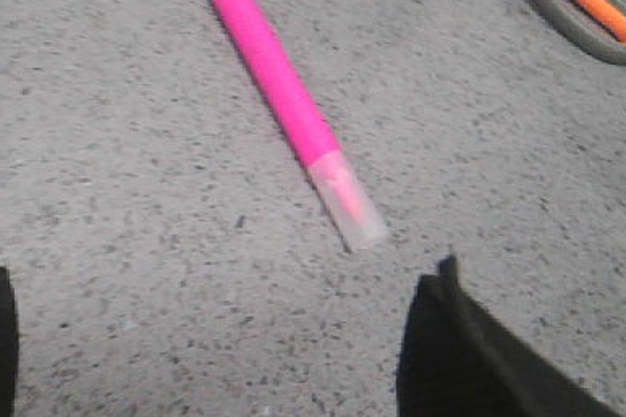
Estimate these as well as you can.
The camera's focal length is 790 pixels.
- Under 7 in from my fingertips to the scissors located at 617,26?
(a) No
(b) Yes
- a
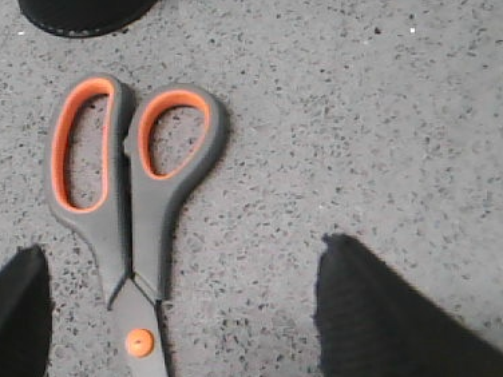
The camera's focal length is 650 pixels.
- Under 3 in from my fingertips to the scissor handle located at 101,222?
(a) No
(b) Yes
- a
